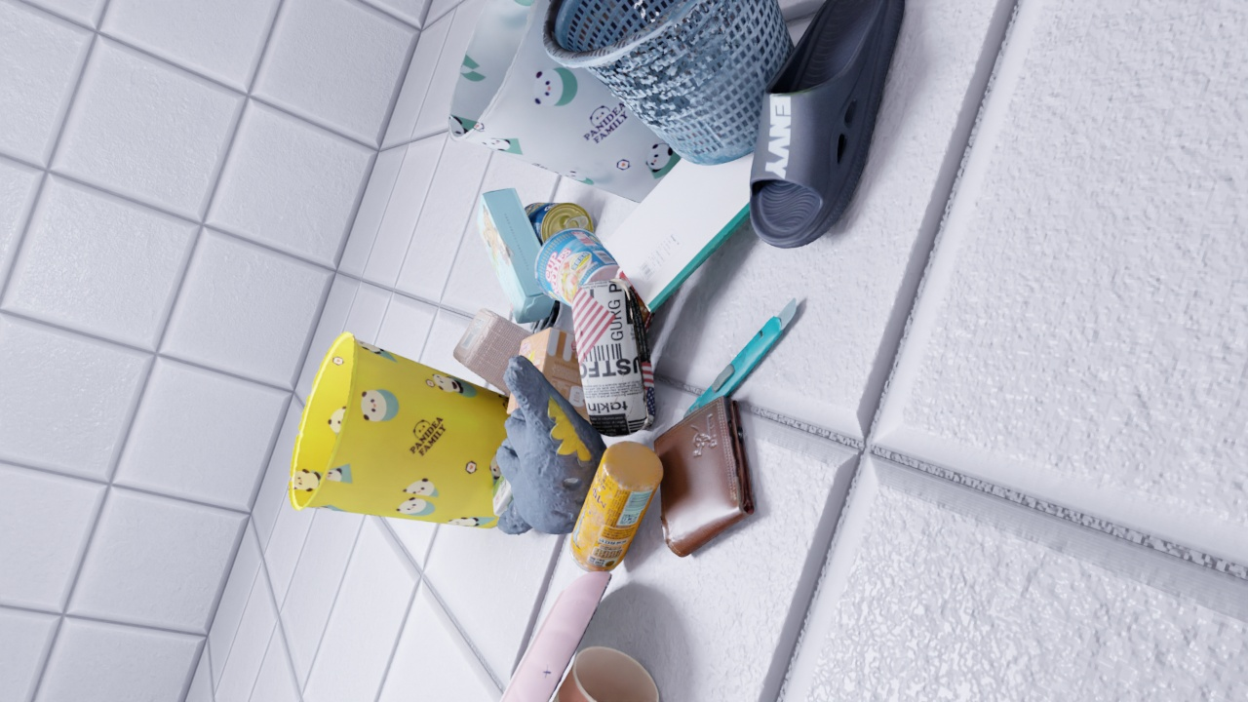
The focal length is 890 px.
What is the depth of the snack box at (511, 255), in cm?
120.7
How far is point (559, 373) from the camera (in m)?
1.00
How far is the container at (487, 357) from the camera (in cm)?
116.8
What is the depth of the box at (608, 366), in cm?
93.4
